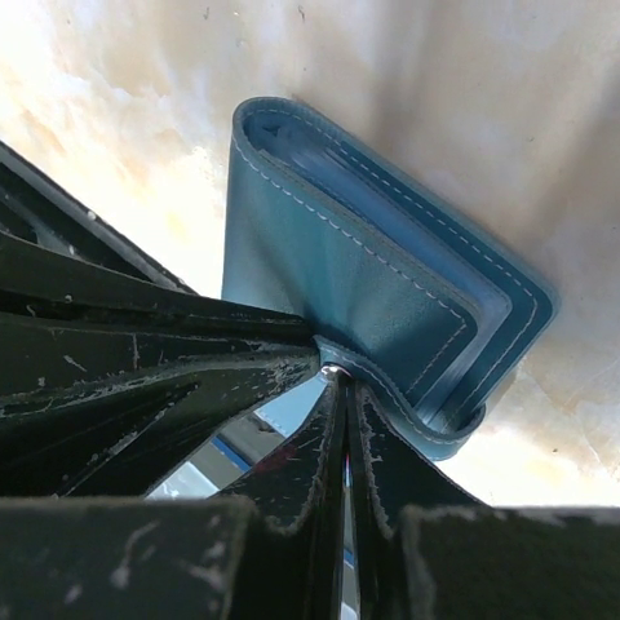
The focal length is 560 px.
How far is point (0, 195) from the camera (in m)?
0.295
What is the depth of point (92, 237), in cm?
26.3
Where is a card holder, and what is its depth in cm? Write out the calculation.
Location: (354, 255)
Opposite edges: (230, 169), (500, 379)
Size in pixels = √((500 - 230)² + (379 - 169)²) = 342 px
Physical size ≈ 7.9 cm
Depth = focal length × physical size / size in pixels = 560 × 7.9 / 342 = 12.9 cm
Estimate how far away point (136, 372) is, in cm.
10.2
